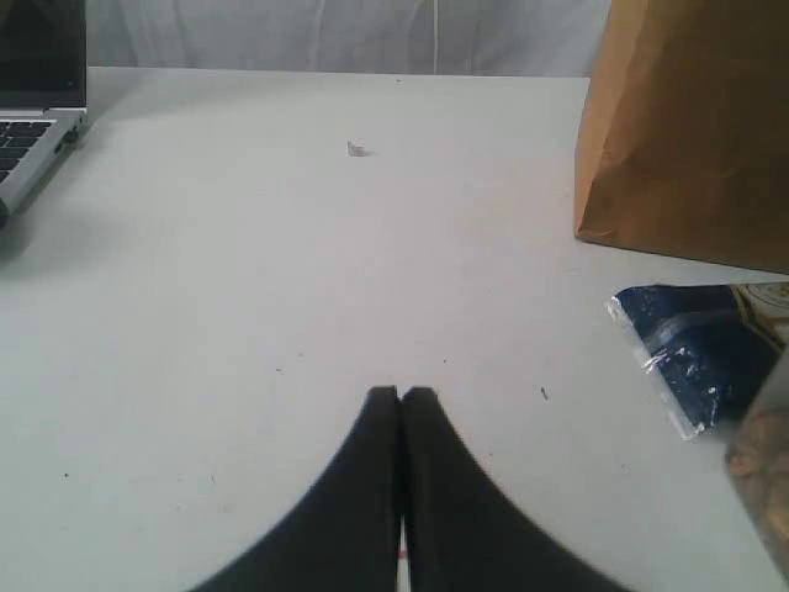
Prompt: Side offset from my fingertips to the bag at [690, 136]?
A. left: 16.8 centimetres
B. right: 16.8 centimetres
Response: B

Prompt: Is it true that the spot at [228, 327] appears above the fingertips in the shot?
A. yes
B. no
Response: A

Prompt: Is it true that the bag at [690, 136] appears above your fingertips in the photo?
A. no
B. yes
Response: B

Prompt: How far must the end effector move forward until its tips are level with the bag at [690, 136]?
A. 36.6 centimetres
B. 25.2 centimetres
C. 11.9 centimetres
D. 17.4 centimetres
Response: B

